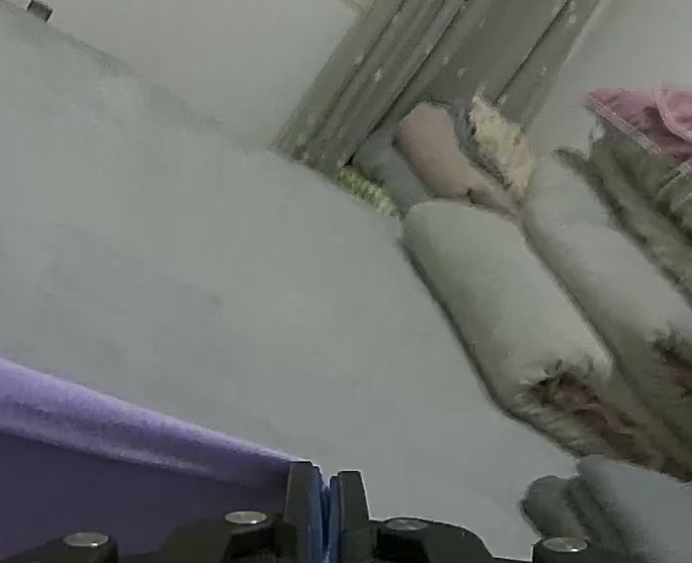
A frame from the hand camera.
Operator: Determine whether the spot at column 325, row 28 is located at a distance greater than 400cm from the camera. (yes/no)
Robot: no
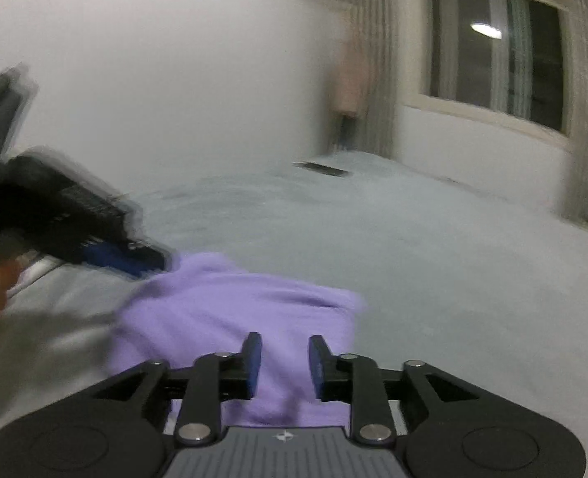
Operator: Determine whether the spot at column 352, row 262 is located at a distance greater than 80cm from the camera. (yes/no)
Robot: no
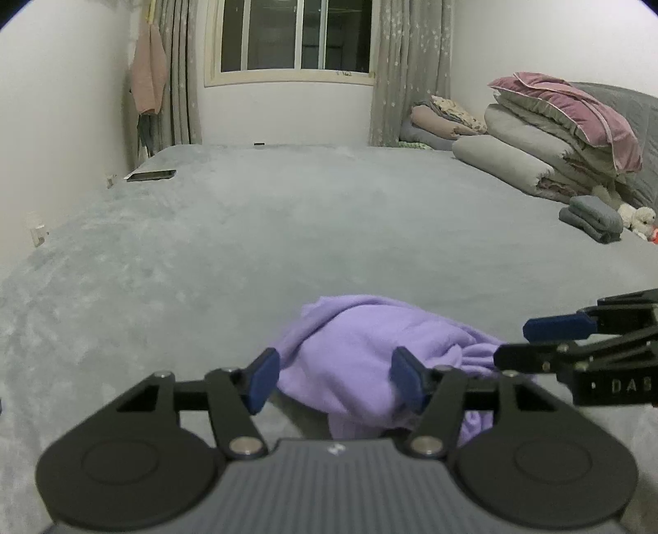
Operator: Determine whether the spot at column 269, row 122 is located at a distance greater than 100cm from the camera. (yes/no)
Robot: yes
